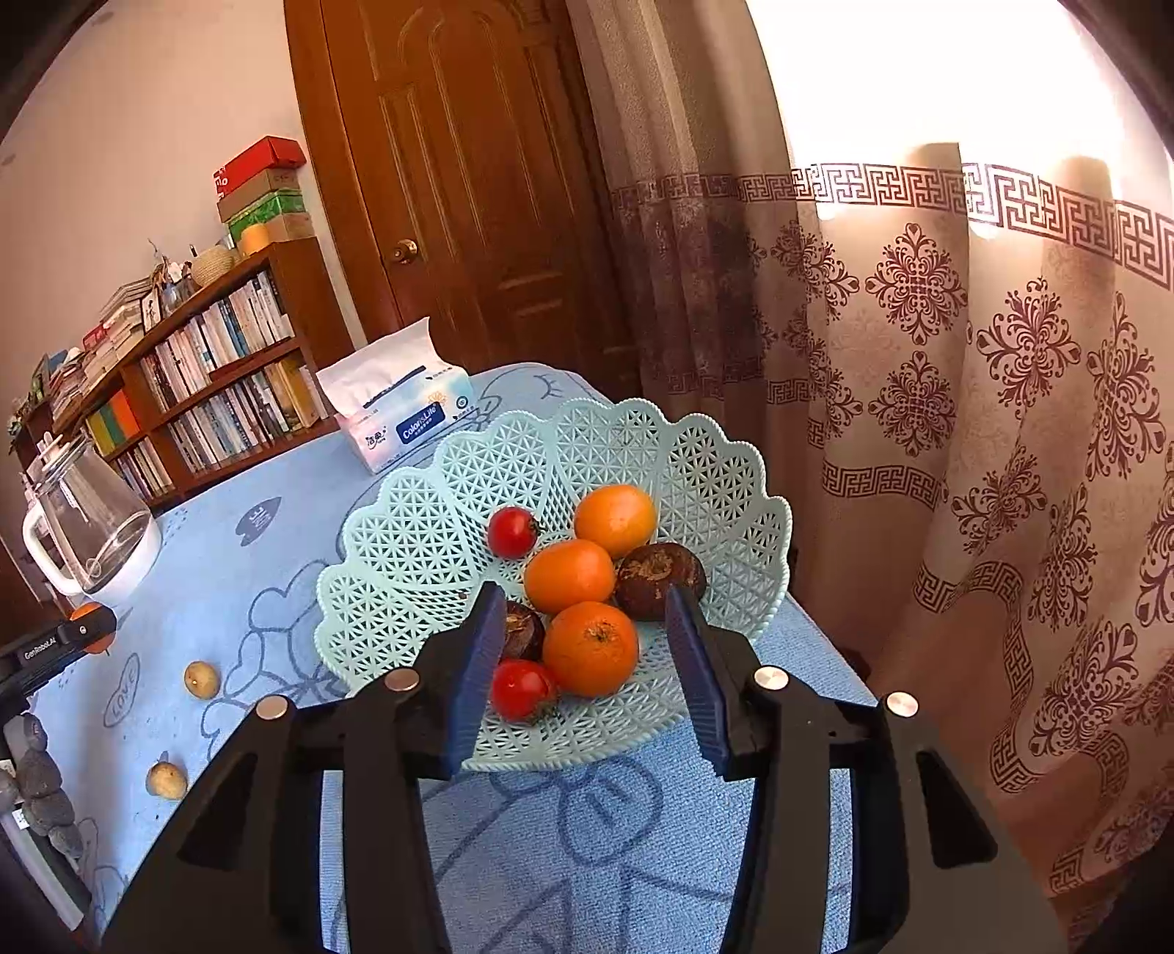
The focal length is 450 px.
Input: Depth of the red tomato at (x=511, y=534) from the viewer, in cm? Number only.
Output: 24.1
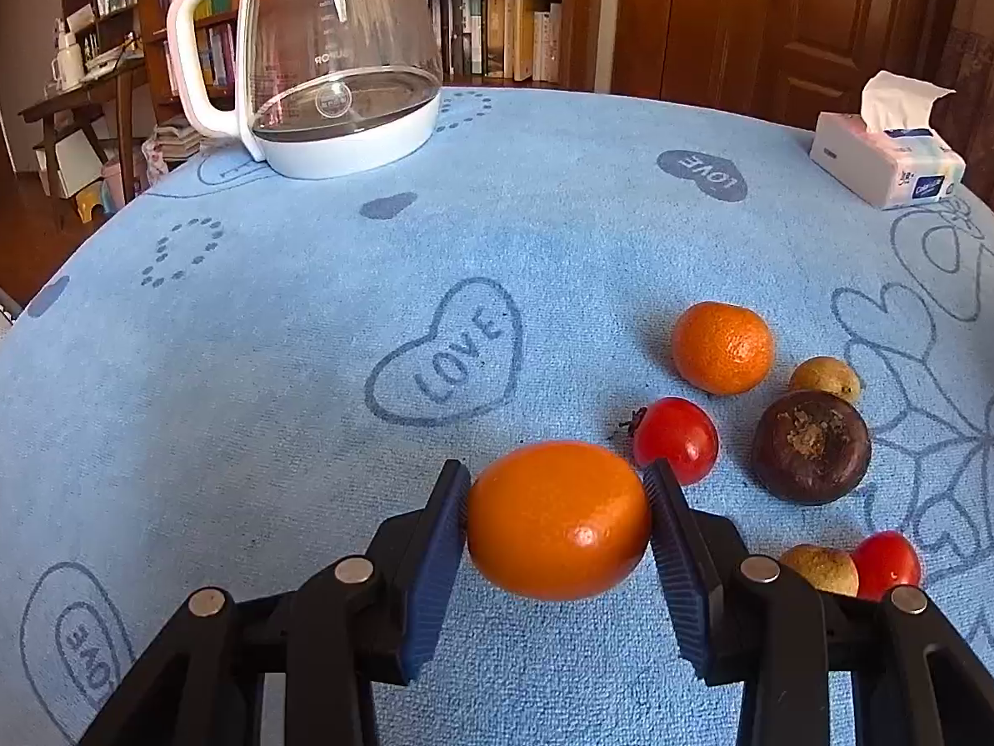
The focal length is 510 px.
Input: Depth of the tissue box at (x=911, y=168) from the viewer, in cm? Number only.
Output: 30.8
